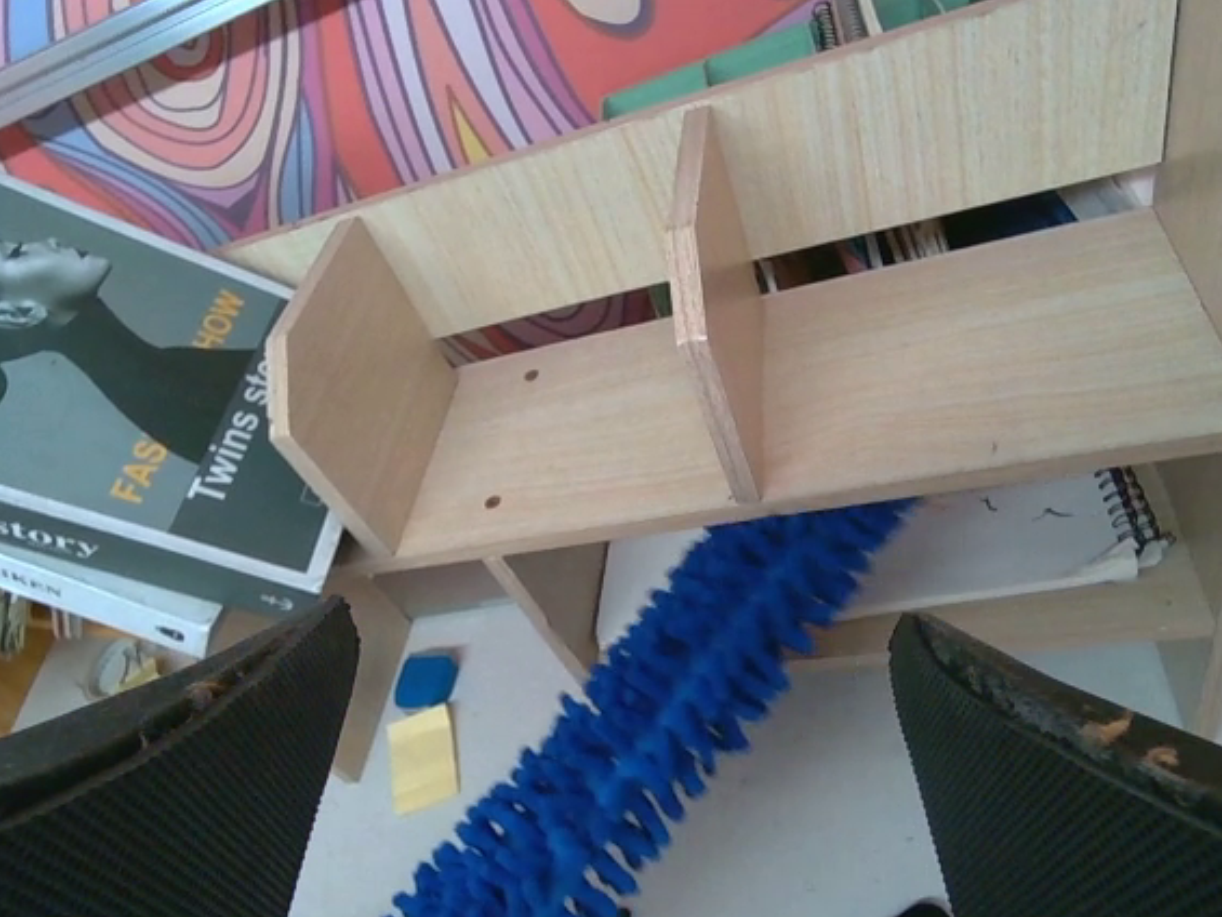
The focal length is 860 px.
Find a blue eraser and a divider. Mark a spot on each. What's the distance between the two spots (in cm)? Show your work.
Blue eraser: at (429, 673), depth ≈ 68.8 cm
Divider: at (716, 306), depth ≈ 32.6 cm
Gap in the image plane ≈ 28.1 cm
Depth gap = 68.8 - 32.6 = 36.2 cm
Distance = √(gap in the image plane² + depth gap²) = √(28.1² + 36.2²) = 45.8 cm
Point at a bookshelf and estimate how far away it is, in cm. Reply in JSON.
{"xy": [1156, 334], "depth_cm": 34.2}
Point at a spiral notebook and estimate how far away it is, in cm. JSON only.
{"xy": [1069, 533], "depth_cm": 41.9}
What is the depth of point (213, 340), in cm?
42.6
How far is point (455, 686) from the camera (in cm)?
68.9
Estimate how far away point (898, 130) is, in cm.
36.8
